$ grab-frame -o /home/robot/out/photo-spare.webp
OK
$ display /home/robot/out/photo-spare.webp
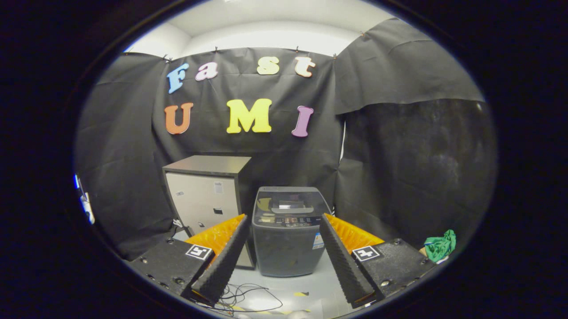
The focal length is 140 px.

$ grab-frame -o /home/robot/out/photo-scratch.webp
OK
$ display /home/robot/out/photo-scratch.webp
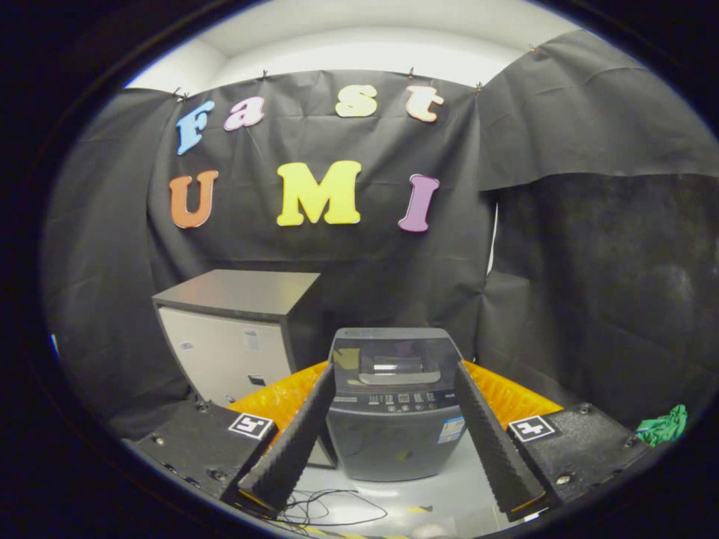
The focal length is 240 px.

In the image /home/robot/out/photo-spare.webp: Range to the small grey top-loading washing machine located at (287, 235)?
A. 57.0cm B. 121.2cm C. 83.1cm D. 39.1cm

A. 57.0cm

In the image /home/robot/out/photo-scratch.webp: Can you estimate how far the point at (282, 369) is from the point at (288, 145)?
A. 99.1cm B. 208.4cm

A. 99.1cm

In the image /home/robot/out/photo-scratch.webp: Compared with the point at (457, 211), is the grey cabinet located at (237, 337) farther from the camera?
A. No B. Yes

A. No

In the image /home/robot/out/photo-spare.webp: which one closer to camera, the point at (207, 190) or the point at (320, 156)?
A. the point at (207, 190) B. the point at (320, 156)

A. the point at (207, 190)

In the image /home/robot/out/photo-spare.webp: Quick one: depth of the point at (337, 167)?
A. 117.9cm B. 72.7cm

A. 117.9cm

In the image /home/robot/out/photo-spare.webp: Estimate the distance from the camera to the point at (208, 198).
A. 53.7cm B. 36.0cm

A. 53.7cm

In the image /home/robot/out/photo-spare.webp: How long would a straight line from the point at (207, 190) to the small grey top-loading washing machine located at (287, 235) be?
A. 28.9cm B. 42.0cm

B. 42.0cm

